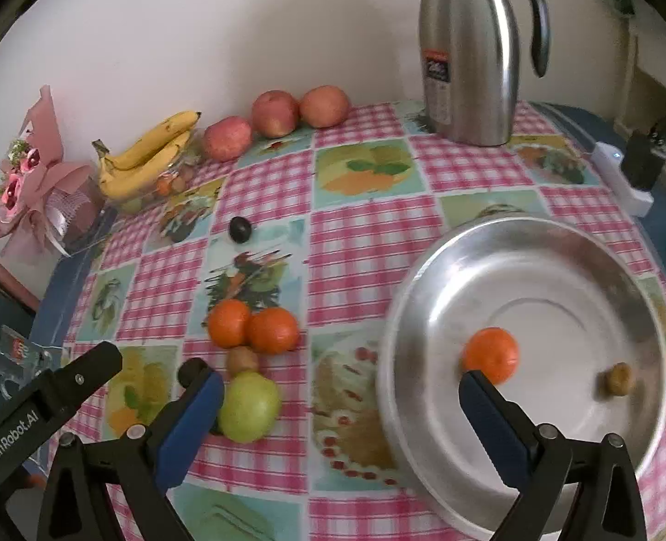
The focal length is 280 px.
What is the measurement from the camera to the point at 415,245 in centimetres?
23.1

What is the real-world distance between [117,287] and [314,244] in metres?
0.289

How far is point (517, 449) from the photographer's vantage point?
0.184 ft

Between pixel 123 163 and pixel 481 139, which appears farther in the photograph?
pixel 123 163

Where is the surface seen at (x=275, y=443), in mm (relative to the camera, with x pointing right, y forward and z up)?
(-41, 166, -118)

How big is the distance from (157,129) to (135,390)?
15.10 inches

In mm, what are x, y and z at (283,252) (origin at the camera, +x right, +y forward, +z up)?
(-46, 262, 17)

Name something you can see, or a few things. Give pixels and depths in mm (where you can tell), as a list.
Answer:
- round metal plate (433, 270): 185 mm
- steel thermos jug (475, 58)
- green pear (249, 406): 154 mm
- small brown fruit (620, 379)

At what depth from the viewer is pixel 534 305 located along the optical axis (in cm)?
17.5

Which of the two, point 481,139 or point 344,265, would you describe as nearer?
point 344,265

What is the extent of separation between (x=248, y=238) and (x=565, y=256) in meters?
0.299

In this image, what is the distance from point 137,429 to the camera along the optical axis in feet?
0.195

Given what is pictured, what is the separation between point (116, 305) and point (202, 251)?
15.2 centimetres

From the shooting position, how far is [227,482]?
6.00 inches

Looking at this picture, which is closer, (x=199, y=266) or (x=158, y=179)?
(x=199, y=266)

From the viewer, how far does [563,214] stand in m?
0.212

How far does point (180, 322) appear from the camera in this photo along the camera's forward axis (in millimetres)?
246

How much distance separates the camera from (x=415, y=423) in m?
0.141
